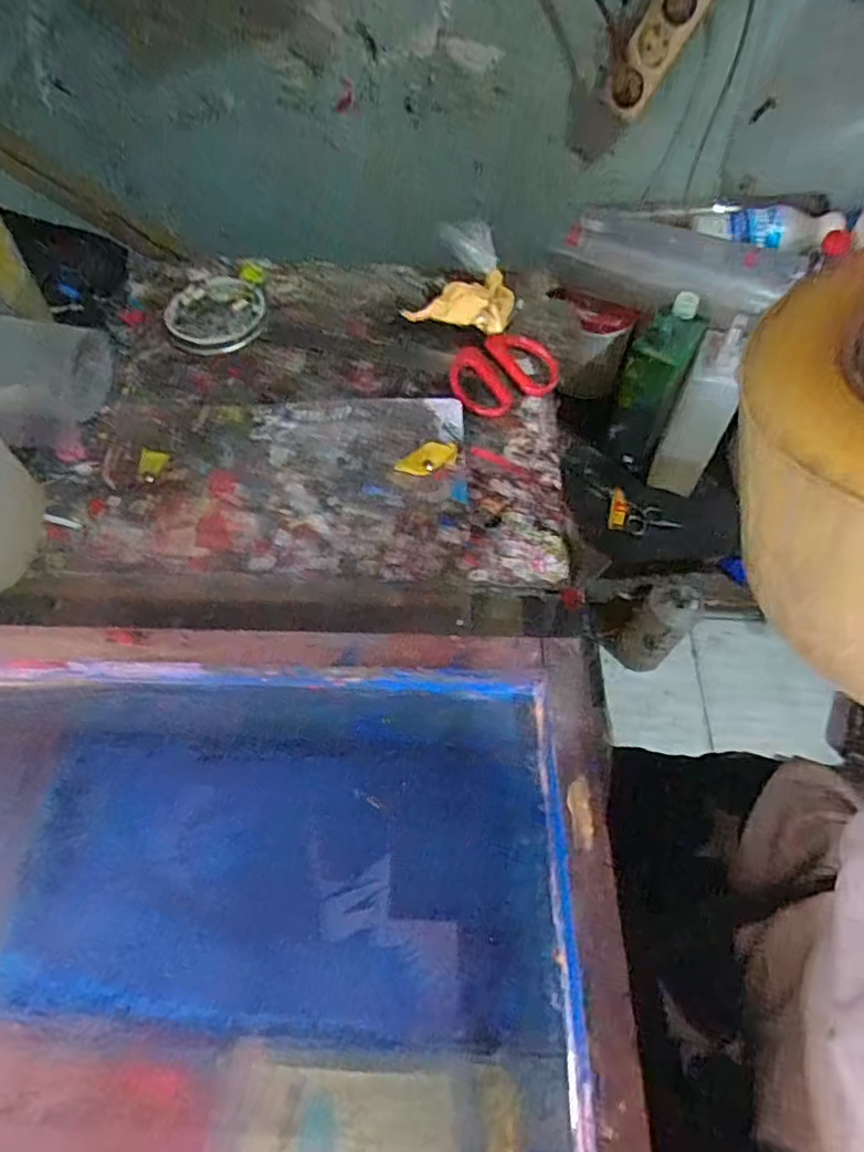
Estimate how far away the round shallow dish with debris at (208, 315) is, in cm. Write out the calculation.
Opposite edges: (162, 317), (266, 317)
Actual size ≈ 10.4 cm
Size in pixels = 266 - 162 = 104 px
Focal length ≈ 640 px
Depth = focal length * actual size / size in pixels = 640 * 10.4 / 104 = 64.0 cm
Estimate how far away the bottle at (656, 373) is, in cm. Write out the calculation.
Opposite edges: (687, 291), (617, 461)
Actual size ≈ 23.2 cm
Size in pixels = sqrt((687 - 617)^2 + (461 - 291)^2) = 184 px
Depth = focal length * actual size / size in pixels = 640 * 23.2 / 184 = 80.7 cm
